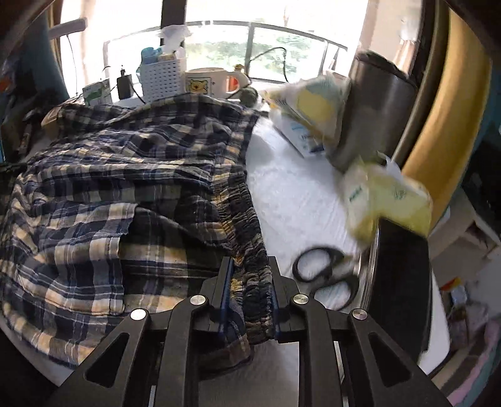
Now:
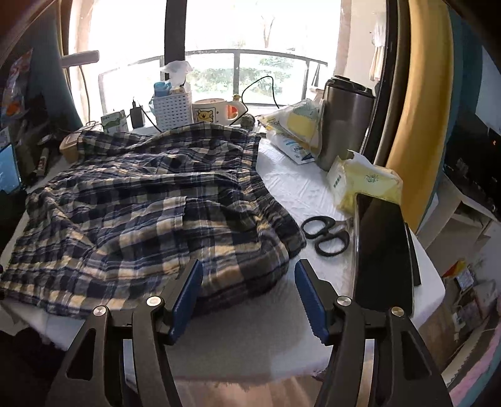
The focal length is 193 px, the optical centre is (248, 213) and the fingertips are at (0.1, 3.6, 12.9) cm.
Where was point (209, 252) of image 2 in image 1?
[150, 304]
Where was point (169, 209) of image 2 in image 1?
[114, 220]
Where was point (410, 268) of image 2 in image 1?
[424, 329]
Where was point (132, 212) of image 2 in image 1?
[78, 214]
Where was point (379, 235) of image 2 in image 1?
[396, 282]
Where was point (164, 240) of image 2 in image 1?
[98, 268]
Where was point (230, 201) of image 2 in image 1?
[193, 219]
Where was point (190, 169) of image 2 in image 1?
[161, 154]
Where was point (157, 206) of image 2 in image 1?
[102, 212]
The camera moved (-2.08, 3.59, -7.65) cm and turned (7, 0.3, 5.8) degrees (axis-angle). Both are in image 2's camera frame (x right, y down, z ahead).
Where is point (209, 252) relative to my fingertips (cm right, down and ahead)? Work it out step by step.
Same point in image 1: (150, 304)
Lens distortion: too large to triangulate
Depth by eye ≈ 15.9 cm
Right of the camera = (x − centre x) × depth ÷ focal length = (209 − 248) × 15.9 ÷ 193 = -3.2 cm
Down from the camera = (y − centre y) × depth ÷ focal length = (252 − 213) × 15.9 ÷ 193 = 3.2 cm
From the fingertips = (right, down, depth) − fingertips = (-3.2, 3.2, 15.9) − (0.1, 3.6, 12.9) = (-3.3, -0.4, 3.0) cm
Between the fingers? no
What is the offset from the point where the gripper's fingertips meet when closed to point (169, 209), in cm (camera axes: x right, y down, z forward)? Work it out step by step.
Same point in image 1: (114, 220)
Lens distortion: too large to triangulate
Depth by eye ≈ 19.9 cm
Right of the camera ≈ -8.6 cm
Down from the camera ≈ -0.4 cm
From the fingertips = (right, down, depth) − fingertips = (-8.6, -0.4, 19.9) − (0.1, 3.6, 12.9) = (-8.7, -4.0, 7.0) cm
Between the fingers? no
